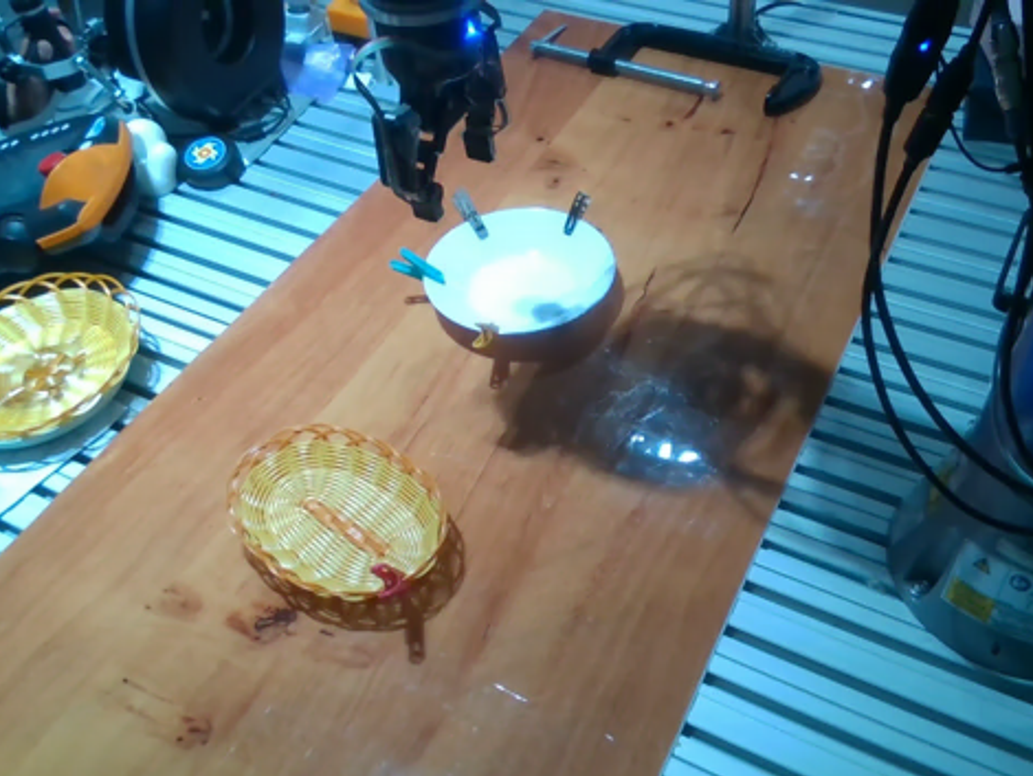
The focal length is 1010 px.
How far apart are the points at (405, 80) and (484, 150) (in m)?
0.14
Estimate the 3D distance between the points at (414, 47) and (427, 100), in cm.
4.5
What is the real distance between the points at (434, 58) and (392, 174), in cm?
9.3
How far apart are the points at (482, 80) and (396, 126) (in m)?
0.14
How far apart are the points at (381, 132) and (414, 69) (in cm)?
5.1
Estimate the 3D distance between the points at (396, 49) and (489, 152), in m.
0.15
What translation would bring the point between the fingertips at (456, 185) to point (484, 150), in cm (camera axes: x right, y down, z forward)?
2.2, -3.3, 1.8
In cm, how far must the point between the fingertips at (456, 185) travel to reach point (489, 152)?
4.4
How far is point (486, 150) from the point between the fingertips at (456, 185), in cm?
4.4
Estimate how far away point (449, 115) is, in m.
0.75
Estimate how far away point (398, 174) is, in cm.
75.1
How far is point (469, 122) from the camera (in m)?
0.83
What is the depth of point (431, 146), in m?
0.75
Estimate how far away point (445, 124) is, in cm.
75.6
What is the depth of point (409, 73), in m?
0.72
